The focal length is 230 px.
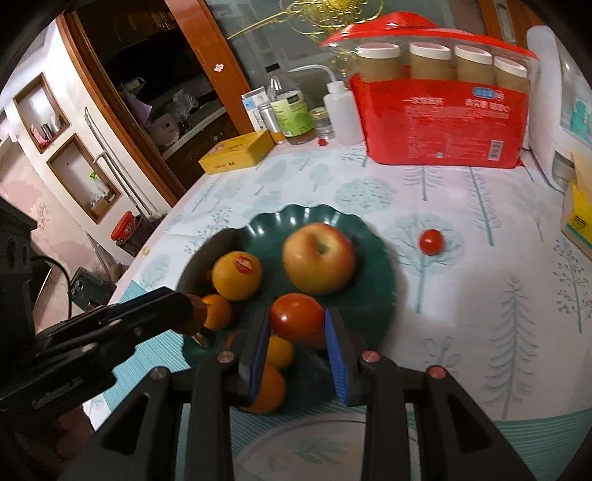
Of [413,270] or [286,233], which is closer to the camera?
[413,270]

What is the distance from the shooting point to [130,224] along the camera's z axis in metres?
1.054

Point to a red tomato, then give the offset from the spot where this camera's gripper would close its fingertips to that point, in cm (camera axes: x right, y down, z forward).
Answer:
[296,316], offset (-0.1, -0.5, -1.6)

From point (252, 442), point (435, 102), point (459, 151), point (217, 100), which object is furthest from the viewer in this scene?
point (217, 100)

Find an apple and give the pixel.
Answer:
(319, 257)

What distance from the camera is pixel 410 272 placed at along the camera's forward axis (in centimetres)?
20.7

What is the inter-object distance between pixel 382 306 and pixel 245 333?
125mm

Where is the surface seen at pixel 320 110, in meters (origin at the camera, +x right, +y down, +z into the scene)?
(0.050, -0.307, 0.409)

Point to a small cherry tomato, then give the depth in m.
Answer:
[431, 241], 0.195 m

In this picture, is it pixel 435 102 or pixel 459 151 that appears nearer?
pixel 435 102

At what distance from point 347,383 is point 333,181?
316 mm

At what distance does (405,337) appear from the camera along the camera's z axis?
0.172 meters

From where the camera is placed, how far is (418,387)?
63 mm

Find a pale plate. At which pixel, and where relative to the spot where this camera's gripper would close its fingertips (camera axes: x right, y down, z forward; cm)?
(318, 444), offset (1.7, 12.1, 0.9)

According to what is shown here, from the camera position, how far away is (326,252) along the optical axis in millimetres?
192

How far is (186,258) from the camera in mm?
351

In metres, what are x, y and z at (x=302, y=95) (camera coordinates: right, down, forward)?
(0.011, -0.340, 0.396)

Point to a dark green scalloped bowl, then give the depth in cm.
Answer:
(374, 259), 21.0 cm

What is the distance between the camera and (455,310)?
166mm

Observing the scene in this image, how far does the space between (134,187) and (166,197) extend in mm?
299

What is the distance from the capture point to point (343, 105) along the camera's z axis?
1.109 feet

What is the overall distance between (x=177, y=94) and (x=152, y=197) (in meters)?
0.752
